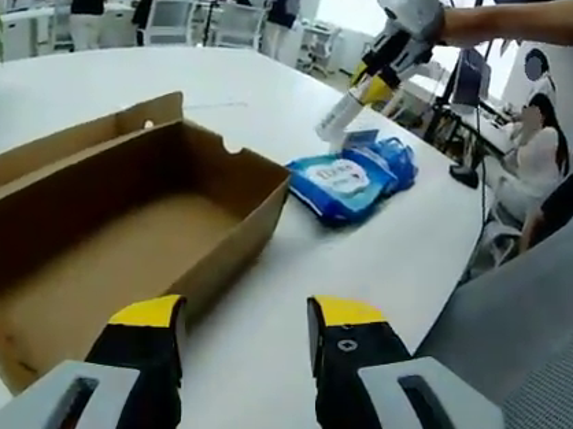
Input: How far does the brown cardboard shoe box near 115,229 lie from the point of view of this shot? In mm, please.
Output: Approximately 272 mm
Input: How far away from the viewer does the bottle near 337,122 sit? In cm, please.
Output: Approximately 40.8 cm
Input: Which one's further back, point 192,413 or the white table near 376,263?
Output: The white table near 376,263
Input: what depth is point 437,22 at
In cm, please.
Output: Approximately 27.7 cm
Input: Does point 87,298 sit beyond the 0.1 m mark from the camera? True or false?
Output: True
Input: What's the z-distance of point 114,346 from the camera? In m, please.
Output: Approximately 0.071 m
